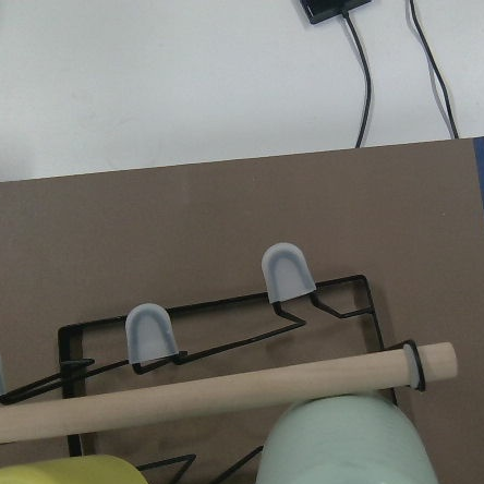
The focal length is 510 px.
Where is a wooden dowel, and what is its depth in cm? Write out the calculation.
Position in the image: (385, 370)
Endpoints: (185, 382), (190, 417)
Size in pixels = sqrt((190 - 185)^2 + (417 - 382)^2) = 35 px
True size ≈ 1.3 cm
Distance from the camera = focal length * true size / size in pixels = 510 * 1.3 / 35 = 18.9 cm
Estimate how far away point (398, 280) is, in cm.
37.8
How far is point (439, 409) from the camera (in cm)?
35.8
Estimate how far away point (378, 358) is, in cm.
19.4
